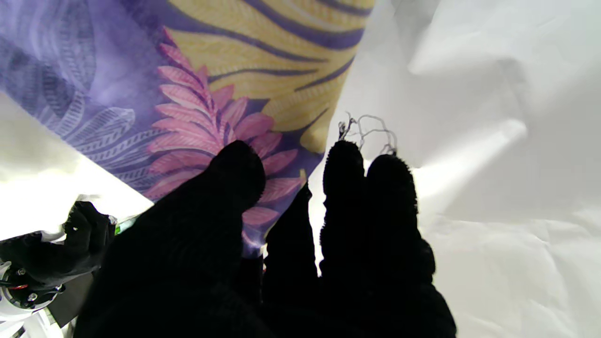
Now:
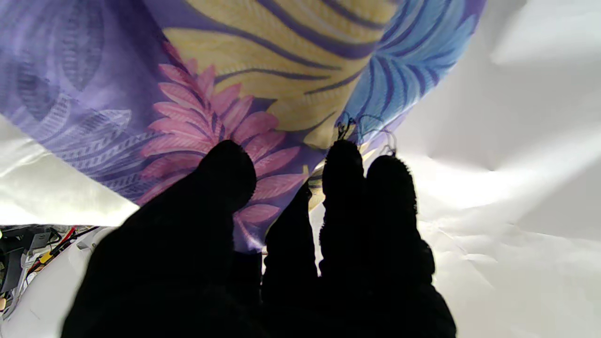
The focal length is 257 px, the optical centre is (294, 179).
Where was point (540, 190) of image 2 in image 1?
[459, 182]
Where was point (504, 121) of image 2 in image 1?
[425, 123]
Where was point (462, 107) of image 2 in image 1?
[390, 112]
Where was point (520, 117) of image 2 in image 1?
[437, 119]
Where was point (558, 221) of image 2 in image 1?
[475, 208]
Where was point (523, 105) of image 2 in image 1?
[438, 109]
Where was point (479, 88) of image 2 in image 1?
[402, 95]
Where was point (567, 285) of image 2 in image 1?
[487, 264]
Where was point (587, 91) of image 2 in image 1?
[485, 95]
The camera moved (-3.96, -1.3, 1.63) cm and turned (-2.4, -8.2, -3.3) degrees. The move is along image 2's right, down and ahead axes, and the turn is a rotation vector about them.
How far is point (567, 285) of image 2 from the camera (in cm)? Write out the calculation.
Same point in image 1: (487, 264)
Lens distortion: too large to triangulate
Depth ≈ 48.6 cm
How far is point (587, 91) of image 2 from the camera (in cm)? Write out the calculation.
Same point in image 1: (485, 95)
Lens distortion: too large to triangulate
Depth ≈ 43.5 cm
